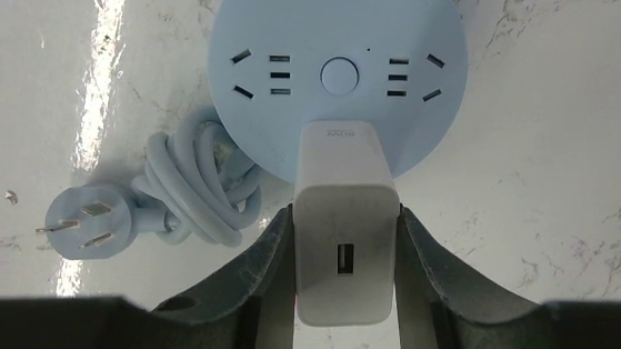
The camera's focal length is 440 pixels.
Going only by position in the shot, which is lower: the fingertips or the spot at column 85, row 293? The spot at column 85, row 293.
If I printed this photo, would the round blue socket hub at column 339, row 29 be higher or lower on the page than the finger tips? Higher.
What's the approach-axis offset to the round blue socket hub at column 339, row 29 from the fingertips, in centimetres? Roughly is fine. Around 6 centimetres.
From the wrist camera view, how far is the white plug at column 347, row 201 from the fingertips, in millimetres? Around 21 millimetres.
